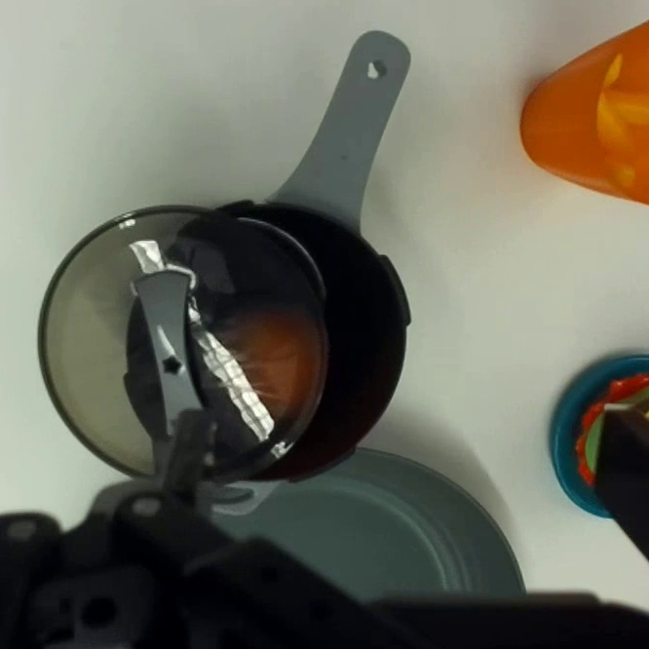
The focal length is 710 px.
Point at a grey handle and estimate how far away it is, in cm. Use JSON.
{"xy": [324, 188], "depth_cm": 28.0}
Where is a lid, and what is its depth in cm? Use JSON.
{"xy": [181, 310], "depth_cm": 25.8}
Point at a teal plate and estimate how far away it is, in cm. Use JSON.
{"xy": [376, 522], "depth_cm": 37.3}
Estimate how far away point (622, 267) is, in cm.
39.3
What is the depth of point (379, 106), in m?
0.277
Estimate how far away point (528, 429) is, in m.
0.404
